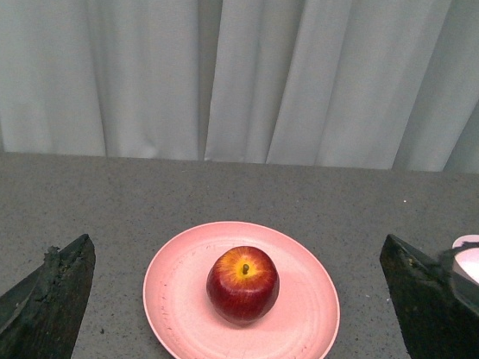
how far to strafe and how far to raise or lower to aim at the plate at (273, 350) 6.6 centimetres right; 27.2 centimetres down.
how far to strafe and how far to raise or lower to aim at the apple 3.4 centimetres right; 19.8 centimetres down.
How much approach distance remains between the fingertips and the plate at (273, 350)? 14.9 centimetres.
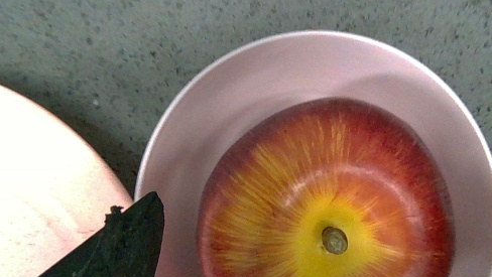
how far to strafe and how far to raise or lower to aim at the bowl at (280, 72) 1.3 centimetres left; 1.2 centimetres up.
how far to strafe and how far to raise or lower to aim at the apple 0.2 centimetres left; 0.3 centimetres down.
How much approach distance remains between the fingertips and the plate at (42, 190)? 4.7 centimetres.
